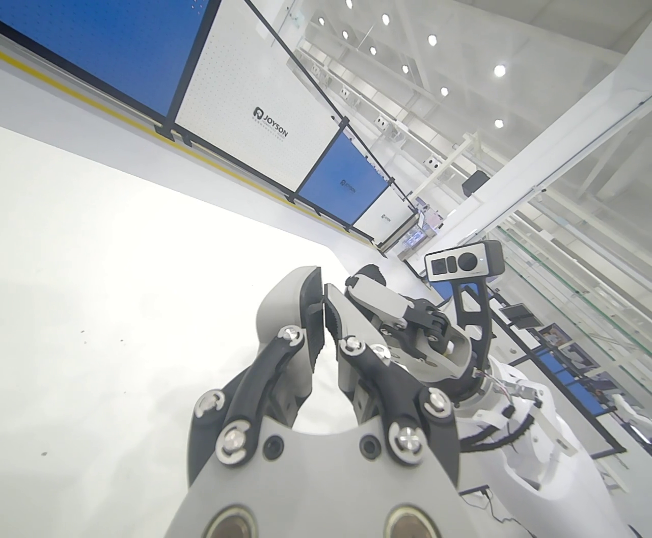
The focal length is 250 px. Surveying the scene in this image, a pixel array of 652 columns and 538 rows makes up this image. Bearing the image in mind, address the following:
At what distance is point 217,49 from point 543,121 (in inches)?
155.57

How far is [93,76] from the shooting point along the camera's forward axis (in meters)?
1.270

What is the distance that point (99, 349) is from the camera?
0.666 feet

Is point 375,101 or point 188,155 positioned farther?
point 375,101

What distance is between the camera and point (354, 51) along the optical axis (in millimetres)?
4702

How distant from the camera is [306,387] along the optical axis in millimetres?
98

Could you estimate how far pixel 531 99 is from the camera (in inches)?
112.26

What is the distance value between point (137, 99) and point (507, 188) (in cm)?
372.8

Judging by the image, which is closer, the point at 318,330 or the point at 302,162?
the point at 318,330

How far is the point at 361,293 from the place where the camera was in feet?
0.591

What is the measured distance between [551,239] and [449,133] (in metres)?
2.482

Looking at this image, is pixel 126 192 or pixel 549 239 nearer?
pixel 126 192

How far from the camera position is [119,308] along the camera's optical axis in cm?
23.7

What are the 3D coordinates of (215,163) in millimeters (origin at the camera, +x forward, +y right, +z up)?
(2066, -921, 1066)

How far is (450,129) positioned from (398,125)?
94.0 cm

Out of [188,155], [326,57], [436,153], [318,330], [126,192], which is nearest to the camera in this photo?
[318,330]

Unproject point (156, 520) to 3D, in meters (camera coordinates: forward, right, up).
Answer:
(0.156, -0.116, -0.168)

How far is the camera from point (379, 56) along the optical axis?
14.136 feet

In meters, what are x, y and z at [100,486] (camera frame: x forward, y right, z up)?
(0.149, -0.150, -0.139)

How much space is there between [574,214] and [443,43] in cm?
313.1

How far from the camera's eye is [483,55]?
290.2 centimetres

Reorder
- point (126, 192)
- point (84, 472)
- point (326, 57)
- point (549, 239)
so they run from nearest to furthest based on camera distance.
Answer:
point (84, 472), point (126, 192), point (549, 239), point (326, 57)

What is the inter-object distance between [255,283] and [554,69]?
411.6 centimetres
